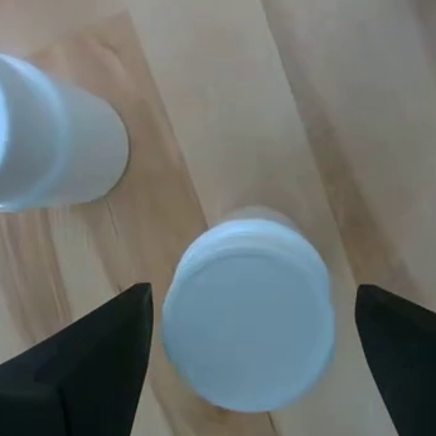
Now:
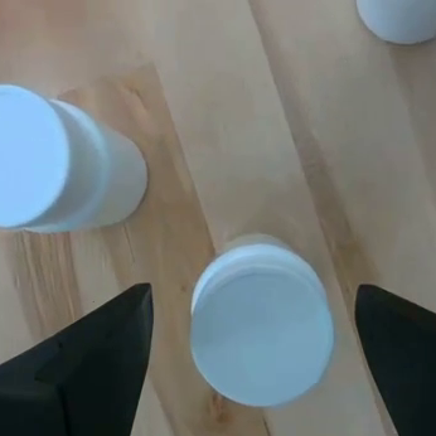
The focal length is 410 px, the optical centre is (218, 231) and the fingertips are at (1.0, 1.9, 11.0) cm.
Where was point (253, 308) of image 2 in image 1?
[236, 297]
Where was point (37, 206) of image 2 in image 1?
out of view
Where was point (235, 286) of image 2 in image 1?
[217, 268]
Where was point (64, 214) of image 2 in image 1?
[18, 189]
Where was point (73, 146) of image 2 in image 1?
[13, 104]
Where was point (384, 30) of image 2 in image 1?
out of view
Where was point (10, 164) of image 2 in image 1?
out of view
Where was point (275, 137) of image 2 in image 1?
[272, 95]
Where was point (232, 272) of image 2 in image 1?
[213, 252]
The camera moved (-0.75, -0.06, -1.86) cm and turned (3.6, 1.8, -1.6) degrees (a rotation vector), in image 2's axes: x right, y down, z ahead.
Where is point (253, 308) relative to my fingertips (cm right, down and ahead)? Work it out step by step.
Match in image 1: (236, 297)
Lens distortion: small
Corrected for the turn = (236, 297) rotated by (-3.6, -1.8, 1.6) degrees = (221, 324)
Disparity in x = 221 − 253 = -32 px
Pixels from centre = 221 − 218 = 3 px
Depth = (focal length × move right − pixels from centre × move ahead) / disparity = (410 × (-0.75) − 3 × (-1.86)) / (-32) = (-307.5 − (-5.58)) / (-32) = -301.92 / (-32) = 9.4 cm
Right of the camera = (x − centre x) × depth / focal length = (253 − 218) × 9.4 / 410 = 0.8 cm
Down from the camera = (y − centre y) × depth / focal length = (308 − 231) × 9.4 / 410 = 1.8 cm
Offset = (right, down, depth) − fingertips = (0.8, 1.8, 9.4) − (1.0, 1.9, 11.0) = (-0.2, -0.1, -1.6) cm
Between the fingers? yes
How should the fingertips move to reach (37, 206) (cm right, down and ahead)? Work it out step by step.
Match in image 1: out of view, so can't triangulate
Depth by eye ≈ 9.9 cm
Right of the camera = (x − centre x) × depth / focal length = (37 − 218) × 9.9 / 410 = -4.4 cm
Down from the camera = (y − centre y) × depth / focal length = (206 − 231) × 9.9 / 410 = -0.6 cm
Offset = (right, down, depth) − fingertips = (-4.4, -0.6, 9.9) − (1.0, 1.9, 11.0) = (-5.4, -2.5, -1.1) cm
Between the fingers? no
